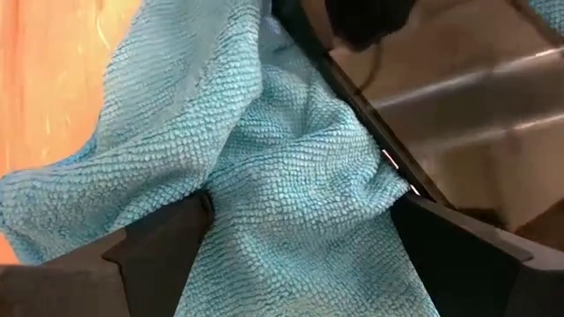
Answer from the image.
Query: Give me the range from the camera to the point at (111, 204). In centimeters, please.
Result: I'd estimate 9.3 centimeters.
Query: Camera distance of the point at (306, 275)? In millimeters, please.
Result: The camera is 93 millimeters from the point at (306, 275).
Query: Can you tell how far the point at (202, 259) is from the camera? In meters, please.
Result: I'd estimate 0.099 meters.
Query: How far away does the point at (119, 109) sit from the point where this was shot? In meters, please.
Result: Approximately 0.105 meters.
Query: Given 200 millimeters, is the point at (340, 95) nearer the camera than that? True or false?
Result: true
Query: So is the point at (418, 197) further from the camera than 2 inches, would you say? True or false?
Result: true
